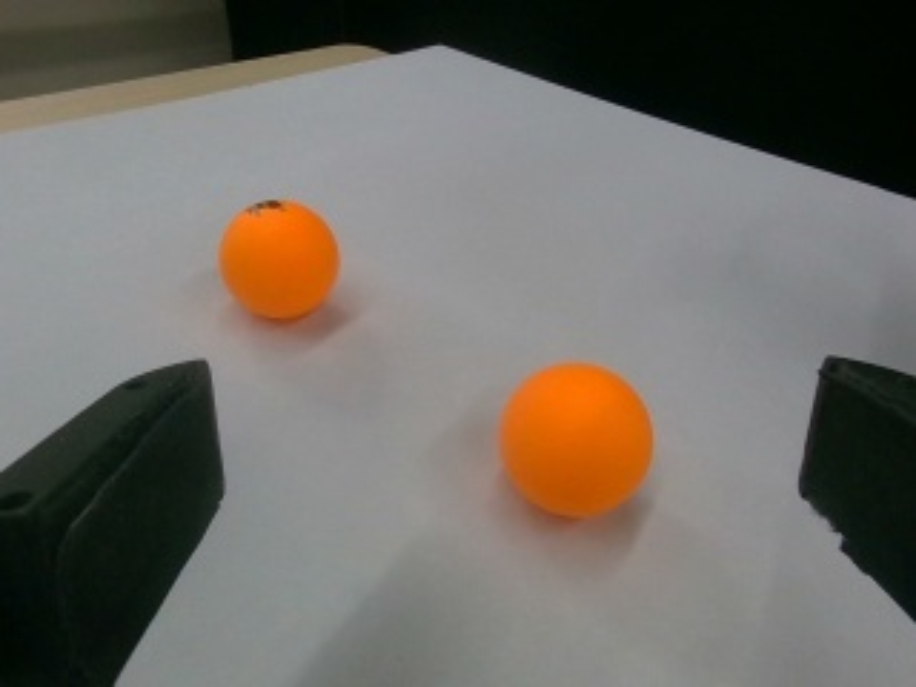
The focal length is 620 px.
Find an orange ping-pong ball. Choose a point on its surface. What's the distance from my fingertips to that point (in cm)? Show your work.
Where the fingertips would meet: at (500, 384), depth: about 11.4 cm
Orange ping-pong ball: at (573, 419), depth: about 14.9 cm
Forward = object depth - fingertip depth = 14.9 - 11.4 = 3.5 cm
Right of the fingertips: about 2.1 cm
Down from the fingertips: about 1.1 cm
Straight-line distance = sqrt(forward^2 + right^2 + down^2) = sqrt(3.5^2 + 2.1^2 + 1.1^2) = 4.2 cm
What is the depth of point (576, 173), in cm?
35.6
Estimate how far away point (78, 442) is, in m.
0.064
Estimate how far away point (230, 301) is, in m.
0.227
